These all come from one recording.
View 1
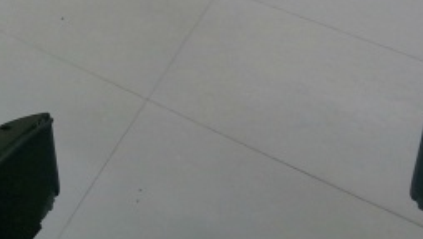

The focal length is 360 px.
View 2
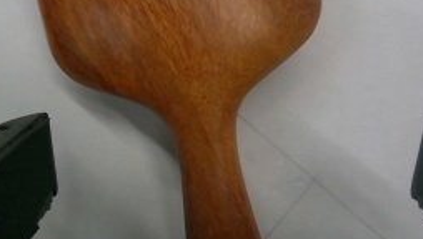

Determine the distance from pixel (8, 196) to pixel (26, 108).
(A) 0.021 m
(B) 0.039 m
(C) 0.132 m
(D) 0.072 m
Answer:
D
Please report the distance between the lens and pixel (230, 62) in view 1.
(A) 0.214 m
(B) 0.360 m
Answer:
A
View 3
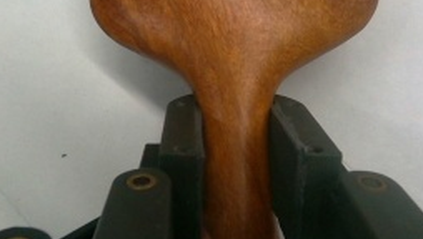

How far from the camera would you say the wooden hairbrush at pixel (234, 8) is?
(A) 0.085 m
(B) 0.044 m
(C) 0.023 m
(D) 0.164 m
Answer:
A
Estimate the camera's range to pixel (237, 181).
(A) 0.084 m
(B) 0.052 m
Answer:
A
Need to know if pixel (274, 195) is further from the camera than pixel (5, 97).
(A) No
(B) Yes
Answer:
A
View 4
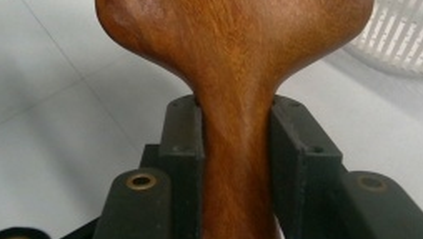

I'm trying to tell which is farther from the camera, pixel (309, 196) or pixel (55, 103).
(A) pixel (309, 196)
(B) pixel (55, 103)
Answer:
B
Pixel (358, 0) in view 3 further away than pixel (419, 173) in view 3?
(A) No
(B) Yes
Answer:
A
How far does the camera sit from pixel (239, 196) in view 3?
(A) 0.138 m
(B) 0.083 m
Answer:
B
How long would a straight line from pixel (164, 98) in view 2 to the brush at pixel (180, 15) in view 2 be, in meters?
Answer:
0.020 m
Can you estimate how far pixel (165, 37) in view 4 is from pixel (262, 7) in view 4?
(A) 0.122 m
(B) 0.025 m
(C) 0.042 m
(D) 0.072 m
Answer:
B
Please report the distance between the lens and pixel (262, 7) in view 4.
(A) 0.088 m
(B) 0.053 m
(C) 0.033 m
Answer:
A
